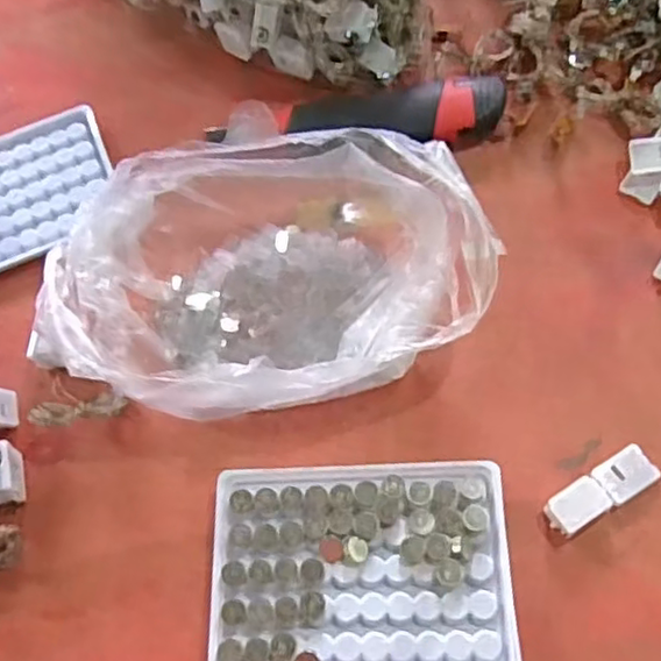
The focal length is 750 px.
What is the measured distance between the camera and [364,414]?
0.371m

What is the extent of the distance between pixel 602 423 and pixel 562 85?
8.13 inches

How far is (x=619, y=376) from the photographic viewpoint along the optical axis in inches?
14.67

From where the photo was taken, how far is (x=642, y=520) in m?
0.341

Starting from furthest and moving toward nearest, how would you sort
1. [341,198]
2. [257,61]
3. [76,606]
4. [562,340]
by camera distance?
[257,61] > [341,198] > [562,340] > [76,606]

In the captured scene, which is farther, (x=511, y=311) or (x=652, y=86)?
(x=652, y=86)

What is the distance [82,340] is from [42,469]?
0.078 metres

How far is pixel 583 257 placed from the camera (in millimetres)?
406

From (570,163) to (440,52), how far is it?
103mm

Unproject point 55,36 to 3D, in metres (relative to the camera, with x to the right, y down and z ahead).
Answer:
(-0.187, -0.199, 0.513)

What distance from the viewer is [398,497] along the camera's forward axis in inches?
13.20

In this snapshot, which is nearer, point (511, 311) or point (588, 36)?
point (511, 311)

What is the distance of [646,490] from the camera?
34.4 centimetres

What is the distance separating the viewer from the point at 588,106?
0.440 m

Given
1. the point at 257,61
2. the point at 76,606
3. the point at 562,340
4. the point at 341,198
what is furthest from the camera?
the point at 257,61

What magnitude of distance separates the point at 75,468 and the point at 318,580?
0.139 meters

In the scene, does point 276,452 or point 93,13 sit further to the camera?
point 93,13

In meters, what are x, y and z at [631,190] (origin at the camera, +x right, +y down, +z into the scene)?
(0.164, -0.076, 0.416)

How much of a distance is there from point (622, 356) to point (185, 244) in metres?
0.238

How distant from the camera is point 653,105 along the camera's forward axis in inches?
16.89

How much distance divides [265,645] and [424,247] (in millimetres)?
196

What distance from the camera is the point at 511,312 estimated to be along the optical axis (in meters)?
0.395

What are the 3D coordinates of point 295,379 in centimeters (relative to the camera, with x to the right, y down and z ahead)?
(-1.6, 2.3, 34.0)
